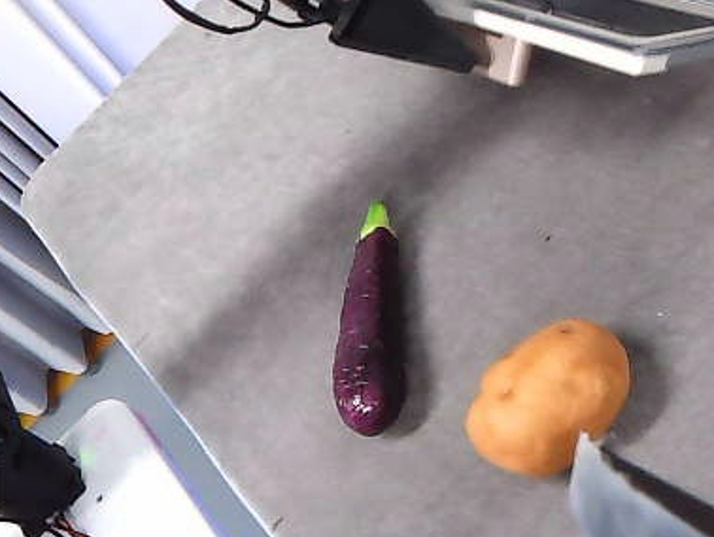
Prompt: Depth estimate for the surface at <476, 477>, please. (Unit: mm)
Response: 484

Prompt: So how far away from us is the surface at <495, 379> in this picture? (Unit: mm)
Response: 452

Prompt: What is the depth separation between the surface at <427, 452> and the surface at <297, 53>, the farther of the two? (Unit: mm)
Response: 282

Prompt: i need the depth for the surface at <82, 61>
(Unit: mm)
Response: 1554

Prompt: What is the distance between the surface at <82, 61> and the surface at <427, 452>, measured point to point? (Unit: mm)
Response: 1280

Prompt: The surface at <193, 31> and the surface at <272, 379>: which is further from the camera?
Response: surface at <193, 31>

